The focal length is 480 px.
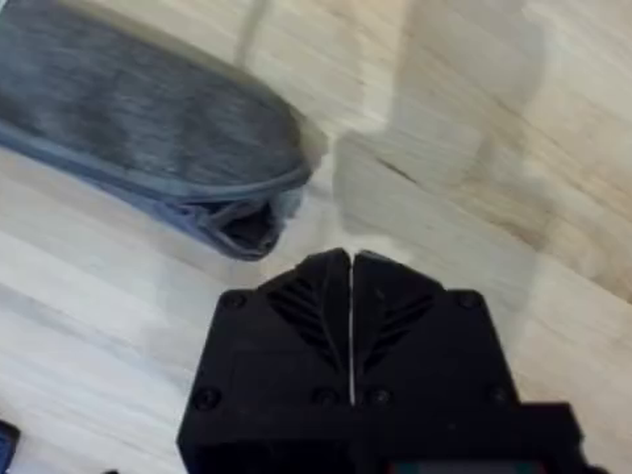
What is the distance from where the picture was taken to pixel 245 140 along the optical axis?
0.238 meters

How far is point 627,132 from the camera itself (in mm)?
266

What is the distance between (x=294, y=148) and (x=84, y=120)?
0.099 metres

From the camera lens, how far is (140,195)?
0.231 metres

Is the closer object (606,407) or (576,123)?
(576,123)

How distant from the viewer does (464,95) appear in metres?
0.270

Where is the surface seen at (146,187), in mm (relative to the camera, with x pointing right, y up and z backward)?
(-78, 23, -230)

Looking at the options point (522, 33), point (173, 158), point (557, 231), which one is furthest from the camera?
point (557, 231)

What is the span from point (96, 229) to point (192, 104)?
0.507 ft

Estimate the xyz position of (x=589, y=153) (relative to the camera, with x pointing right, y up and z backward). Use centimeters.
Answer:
(16.2, 5.0, -27.5)

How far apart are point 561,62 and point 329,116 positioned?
13.3cm

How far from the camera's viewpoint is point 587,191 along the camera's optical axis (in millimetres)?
285

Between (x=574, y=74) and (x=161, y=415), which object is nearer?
(x=574, y=74)

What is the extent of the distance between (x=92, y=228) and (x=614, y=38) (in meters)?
0.345

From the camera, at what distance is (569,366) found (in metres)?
0.345

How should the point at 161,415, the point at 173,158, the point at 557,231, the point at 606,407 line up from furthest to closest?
the point at 161,415, the point at 606,407, the point at 557,231, the point at 173,158

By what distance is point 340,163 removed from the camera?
11.79 inches

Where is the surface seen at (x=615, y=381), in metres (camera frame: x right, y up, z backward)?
(0.223, -0.107, -0.345)

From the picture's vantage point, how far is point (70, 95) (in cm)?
22.8

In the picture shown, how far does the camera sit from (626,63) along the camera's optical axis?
0.823 feet

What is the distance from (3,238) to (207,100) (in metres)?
0.218

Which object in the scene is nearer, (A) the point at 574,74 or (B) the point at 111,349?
(A) the point at 574,74

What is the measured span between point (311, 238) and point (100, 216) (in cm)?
14.6
